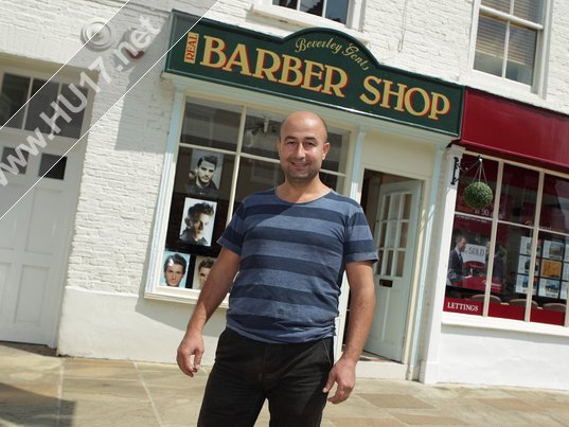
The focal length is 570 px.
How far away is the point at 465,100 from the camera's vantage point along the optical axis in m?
7.22

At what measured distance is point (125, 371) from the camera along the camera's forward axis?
5.86 meters

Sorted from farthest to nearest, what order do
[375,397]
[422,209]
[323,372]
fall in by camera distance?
[422,209] → [375,397] → [323,372]

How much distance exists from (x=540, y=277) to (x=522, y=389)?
1.58 metres

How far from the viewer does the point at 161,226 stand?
646 centimetres

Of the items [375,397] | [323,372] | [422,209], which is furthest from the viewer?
[422,209]

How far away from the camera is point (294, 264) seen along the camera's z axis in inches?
94.4

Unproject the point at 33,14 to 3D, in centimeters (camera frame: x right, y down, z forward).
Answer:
(-275, -218, 634)

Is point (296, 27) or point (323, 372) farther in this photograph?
point (296, 27)

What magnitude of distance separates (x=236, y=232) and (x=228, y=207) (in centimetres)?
415

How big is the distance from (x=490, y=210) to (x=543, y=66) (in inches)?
90.8

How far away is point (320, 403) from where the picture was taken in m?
2.38

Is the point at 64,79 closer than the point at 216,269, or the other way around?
the point at 216,269

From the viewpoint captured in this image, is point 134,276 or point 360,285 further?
point 134,276

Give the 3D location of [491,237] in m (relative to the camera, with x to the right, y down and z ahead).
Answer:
(2.77, 0.33, 7.65)

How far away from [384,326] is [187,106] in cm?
383

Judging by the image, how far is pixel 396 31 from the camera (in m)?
7.42

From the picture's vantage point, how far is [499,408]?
6.23m

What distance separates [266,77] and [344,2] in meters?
1.84

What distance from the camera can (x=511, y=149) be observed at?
290 inches

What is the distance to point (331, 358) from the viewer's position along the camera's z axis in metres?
2.43

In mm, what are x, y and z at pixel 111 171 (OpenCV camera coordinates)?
(-1910, -469, 6392)

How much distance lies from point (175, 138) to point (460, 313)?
13.8 feet
